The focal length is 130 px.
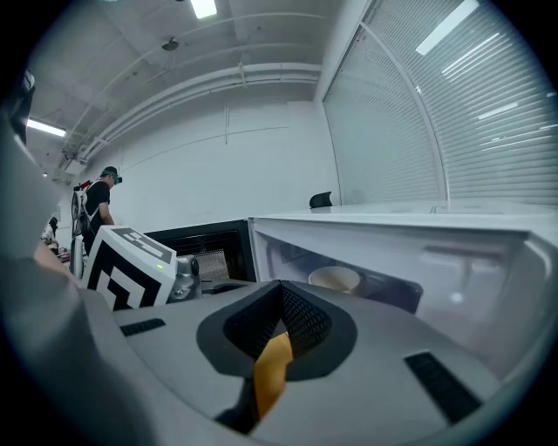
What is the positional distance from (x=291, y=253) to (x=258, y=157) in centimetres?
174.8

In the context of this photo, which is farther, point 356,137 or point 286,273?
point 356,137

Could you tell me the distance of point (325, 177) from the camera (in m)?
1.809

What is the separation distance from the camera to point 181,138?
1.692 m

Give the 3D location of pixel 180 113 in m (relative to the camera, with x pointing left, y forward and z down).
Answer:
(1.831, 1.644, -1.926)

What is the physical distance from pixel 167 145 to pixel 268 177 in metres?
1.911

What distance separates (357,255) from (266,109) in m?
2.452

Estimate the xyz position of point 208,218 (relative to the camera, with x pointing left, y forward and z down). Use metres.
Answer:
(1.059, 1.795, -0.020)

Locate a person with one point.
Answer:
(98, 204)

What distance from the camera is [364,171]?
1.063 meters

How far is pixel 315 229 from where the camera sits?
11.8 centimetres

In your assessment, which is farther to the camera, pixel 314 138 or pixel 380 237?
pixel 314 138

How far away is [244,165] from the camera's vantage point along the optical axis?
177.4cm

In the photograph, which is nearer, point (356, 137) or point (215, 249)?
point (215, 249)

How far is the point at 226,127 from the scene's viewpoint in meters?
1.725

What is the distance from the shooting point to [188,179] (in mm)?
1745

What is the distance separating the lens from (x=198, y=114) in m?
1.679

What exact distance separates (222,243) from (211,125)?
235.1 centimetres
